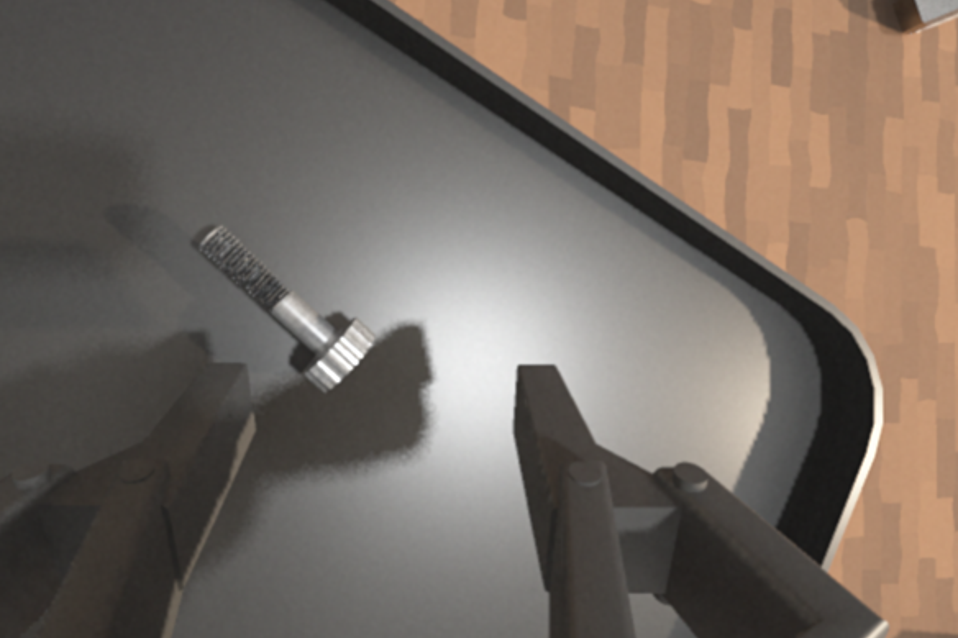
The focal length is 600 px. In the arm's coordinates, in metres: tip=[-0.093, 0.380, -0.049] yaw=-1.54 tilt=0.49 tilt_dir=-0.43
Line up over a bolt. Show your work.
Bolt: at (294, 312)
Spot straight below the gripper: (360, 374)
Gap right in the picture ≈ -0.018 m
Gap up in the picture ≈ 0.017 m
Picture right, in the arm's axes = (cos(yaw), sin(yaw)) = (cos(-1.54), sin(-1.54)) = (0.031, -1.000)
Picture up, in the arm's axes = (-sin(yaw), cos(yaw)) = (1.000, 0.031)
Move = gap right * picture right + gap up * picture up = -0.018 * (0.031, -1.000) + 0.017 * (1.000, 0.031) = (0.016, 0.019) m
Goal = tip + move = (-0.093, 0.380) + (0.016, 0.019) = (-0.077, 0.399) m
Distance to move = sqrt(0.016^2 + 0.019^2) = 0.025 m
Lined up to begin with (within 0.02 m)? 0.025 >= 0.02, so no
